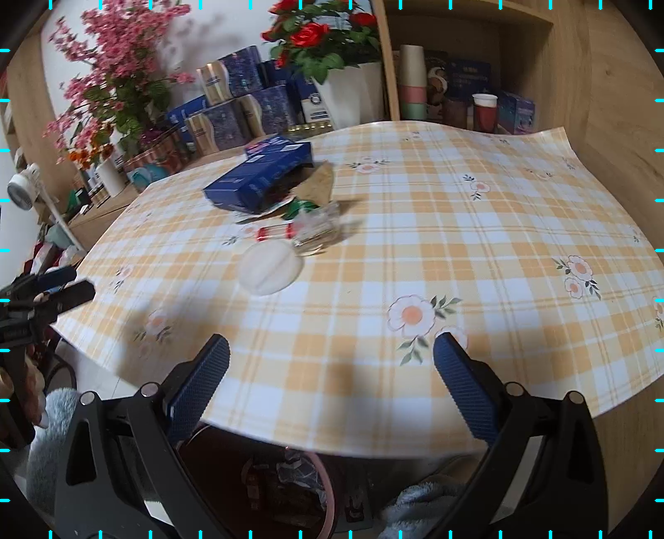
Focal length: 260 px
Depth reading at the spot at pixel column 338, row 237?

0.279 meters

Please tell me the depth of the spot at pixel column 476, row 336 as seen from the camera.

0.170 meters

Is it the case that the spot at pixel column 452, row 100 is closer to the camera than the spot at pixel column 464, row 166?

no

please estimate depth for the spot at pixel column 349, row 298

0.219 meters

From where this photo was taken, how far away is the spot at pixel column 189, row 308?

0.244 meters

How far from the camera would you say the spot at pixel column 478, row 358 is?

0.158 meters

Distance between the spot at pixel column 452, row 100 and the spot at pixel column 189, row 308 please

0.689 meters

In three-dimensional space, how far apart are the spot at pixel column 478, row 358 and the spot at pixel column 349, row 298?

0.119 meters

